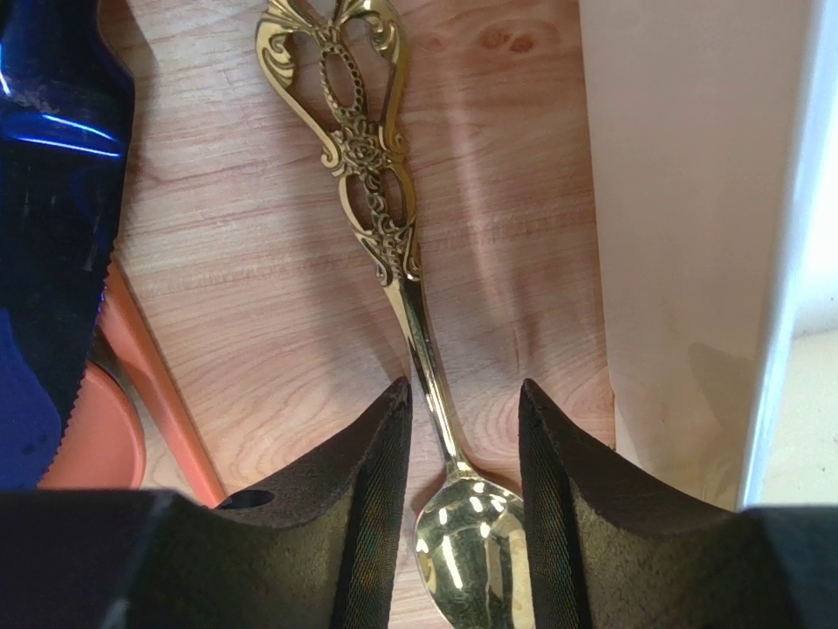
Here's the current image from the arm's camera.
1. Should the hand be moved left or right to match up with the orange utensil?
From what I can see, left.
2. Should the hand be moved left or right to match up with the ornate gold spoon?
From what I can see, left.
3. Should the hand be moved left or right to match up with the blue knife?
From what I can see, left.
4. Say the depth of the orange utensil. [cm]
Looks like 13.6 cm.
